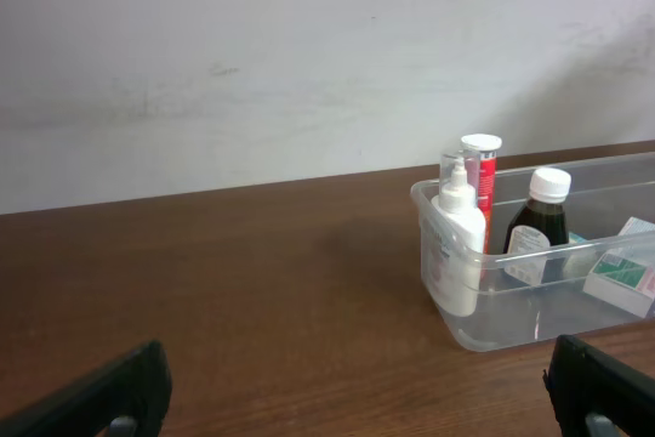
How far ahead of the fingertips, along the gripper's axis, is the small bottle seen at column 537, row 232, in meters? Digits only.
0.225
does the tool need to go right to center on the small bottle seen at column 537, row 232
yes
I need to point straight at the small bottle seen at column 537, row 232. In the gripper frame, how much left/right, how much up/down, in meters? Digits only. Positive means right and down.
[0.149, 0.085]
